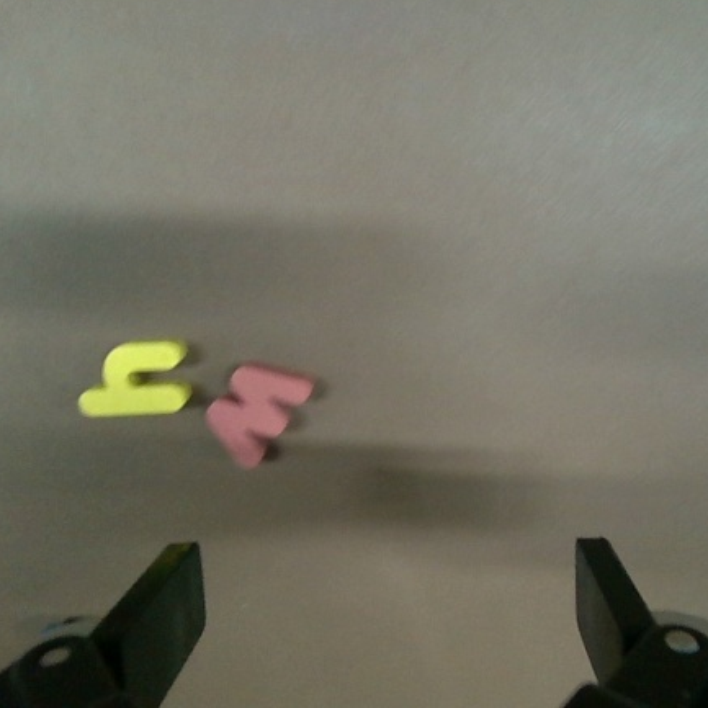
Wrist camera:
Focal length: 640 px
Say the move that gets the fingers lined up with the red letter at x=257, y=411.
left: 4.5 centimeters; up: 2.4 centimeters

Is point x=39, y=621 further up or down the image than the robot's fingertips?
down

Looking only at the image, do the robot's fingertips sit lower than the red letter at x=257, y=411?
yes

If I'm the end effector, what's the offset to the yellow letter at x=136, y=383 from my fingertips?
left: 8.5 centimeters; up: 3.4 centimeters; forward: 4.6 centimeters

